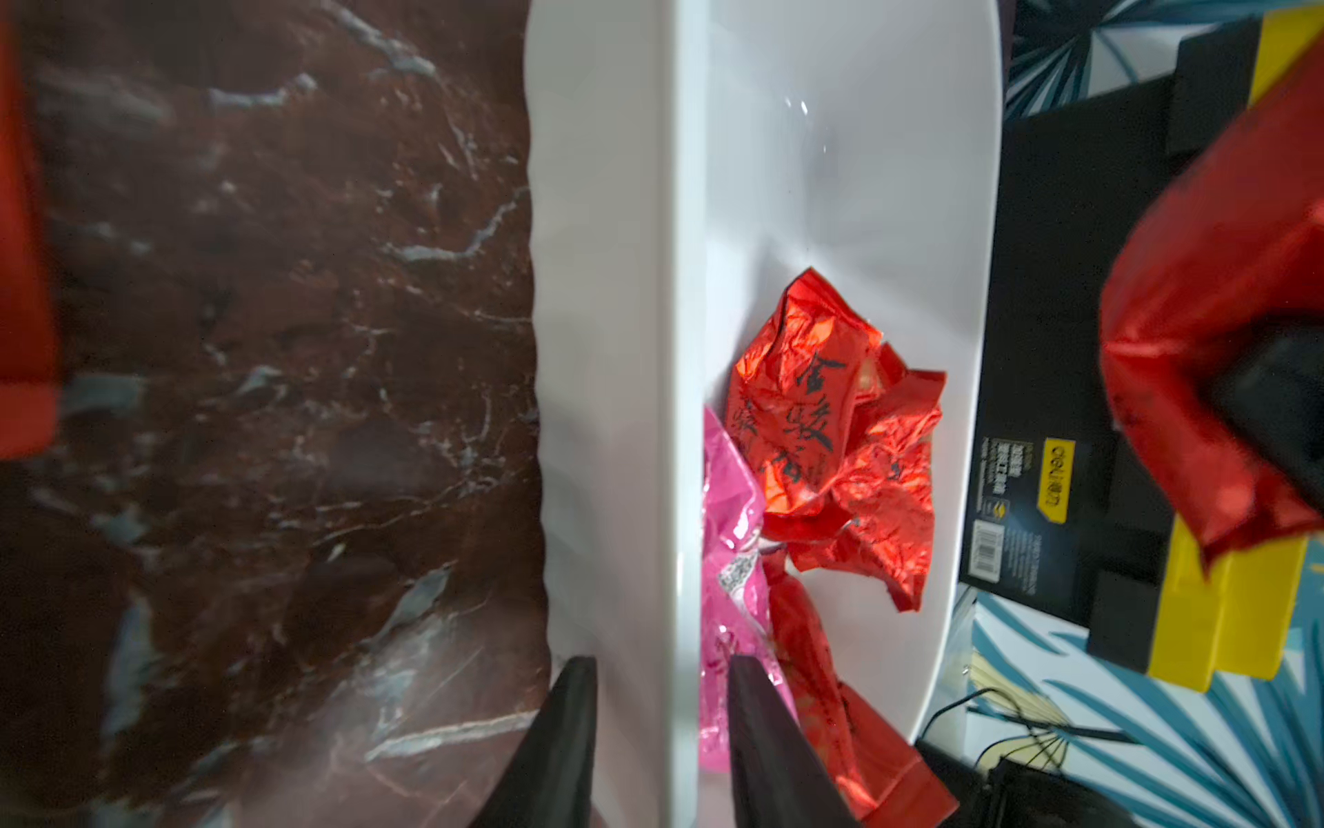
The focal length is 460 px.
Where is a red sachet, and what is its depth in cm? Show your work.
Location: (834, 415)
Endpoints: (822, 566), (843, 300)
Span in the image = sqrt((843 - 822)**2 + (566 - 300)**2) = 267 px
Actual span ~ 8.7 cm
Depth = focal length * actual span / span in the image = 460 * 8.7 / 267 = 15.0 cm
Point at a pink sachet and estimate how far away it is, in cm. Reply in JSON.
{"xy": [733, 622], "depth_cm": 12.6}
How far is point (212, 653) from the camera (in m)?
0.08
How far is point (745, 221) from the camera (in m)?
0.17
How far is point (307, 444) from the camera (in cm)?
8.9
